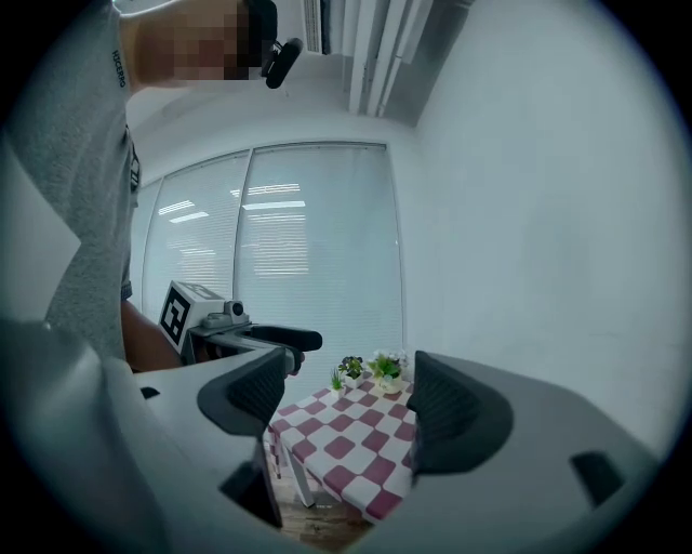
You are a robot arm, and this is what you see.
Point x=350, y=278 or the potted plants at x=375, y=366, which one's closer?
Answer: The potted plants at x=375, y=366.
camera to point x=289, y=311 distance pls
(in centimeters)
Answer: Around 93.1 cm.
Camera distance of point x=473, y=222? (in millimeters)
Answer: Around 701 mm.
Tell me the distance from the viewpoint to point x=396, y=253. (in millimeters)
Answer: Around 1001 mm.
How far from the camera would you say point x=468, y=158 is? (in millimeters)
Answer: Around 638 mm.
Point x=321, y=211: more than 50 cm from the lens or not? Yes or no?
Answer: Yes.
